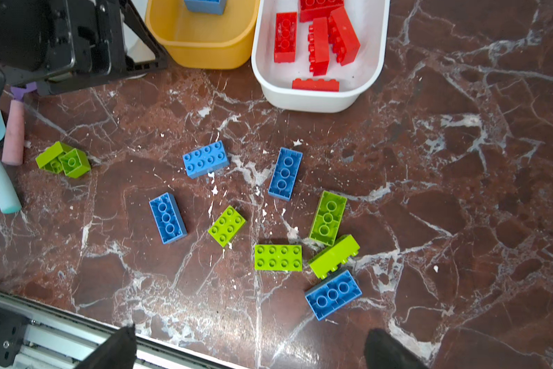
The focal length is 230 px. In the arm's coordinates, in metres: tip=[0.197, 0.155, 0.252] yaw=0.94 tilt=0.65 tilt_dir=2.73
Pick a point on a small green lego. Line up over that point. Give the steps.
Small green lego: pixel (229, 222)
Where the gripper would land: (272, 271)
Offset right in the image ~ -0.058 m
Offset up in the image ~ 0.064 m
Image right, in the arm's axes = (cos(yaw), sin(yaw)) = (cos(0.94), sin(0.94)) = (0.590, 0.808)
Image up, in the arm's axes = (-sin(yaw), cos(yaw)) = (-0.808, 0.590)
Move = offset right * image right + offset up * image up = -0.058 * (0.590, 0.808) + 0.064 * (-0.808, 0.590) = (-0.086, -0.009) m
New position = tip + move = (0.197, 0.155) + (-0.086, -0.009) = (0.111, 0.146) m
Length of the move = sqrt((-0.086)**2 + (-0.009)**2) = 0.086 m
Already lined up (within 0.02 m)? 0.086 >= 0.02, so no
